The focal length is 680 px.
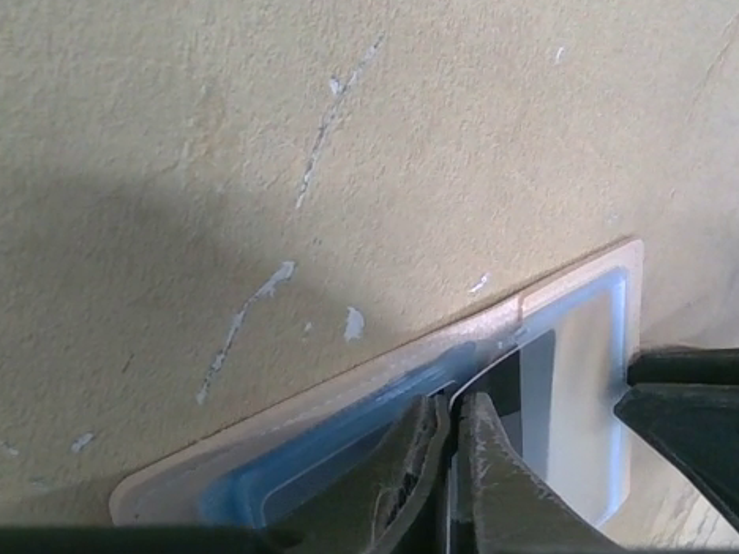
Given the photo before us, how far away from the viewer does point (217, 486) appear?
0.134 metres

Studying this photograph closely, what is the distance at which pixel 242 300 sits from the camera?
12.8 centimetres

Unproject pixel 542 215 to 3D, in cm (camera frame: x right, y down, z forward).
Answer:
(4.5, -1.6, 17.2)

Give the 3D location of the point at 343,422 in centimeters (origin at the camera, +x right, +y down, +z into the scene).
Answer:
(-0.5, 3.1, 14.9)

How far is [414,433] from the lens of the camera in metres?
0.113

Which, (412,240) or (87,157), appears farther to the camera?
(412,240)

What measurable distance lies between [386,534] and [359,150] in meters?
0.079

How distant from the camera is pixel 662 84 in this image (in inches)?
7.41

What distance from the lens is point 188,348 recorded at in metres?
0.124

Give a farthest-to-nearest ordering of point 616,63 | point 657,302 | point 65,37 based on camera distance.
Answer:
point 657,302
point 616,63
point 65,37

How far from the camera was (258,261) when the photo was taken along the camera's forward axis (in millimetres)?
127

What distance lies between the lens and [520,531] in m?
0.074

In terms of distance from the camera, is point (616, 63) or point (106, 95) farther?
point (616, 63)

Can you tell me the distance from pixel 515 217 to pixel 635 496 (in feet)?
0.503

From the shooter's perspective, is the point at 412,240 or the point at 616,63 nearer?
the point at 412,240

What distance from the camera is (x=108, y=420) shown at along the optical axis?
119 millimetres

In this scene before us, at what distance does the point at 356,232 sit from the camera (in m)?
0.138

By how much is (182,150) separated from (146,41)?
0.016 metres

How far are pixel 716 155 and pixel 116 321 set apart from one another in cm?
19.6

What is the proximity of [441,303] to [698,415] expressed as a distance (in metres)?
0.089

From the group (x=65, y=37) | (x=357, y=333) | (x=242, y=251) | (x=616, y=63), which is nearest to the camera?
(x=65, y=37)

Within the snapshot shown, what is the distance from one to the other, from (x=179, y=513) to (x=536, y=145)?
0.111 m

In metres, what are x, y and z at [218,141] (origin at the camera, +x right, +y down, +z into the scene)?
(-0.024, -0.022, 0.117)
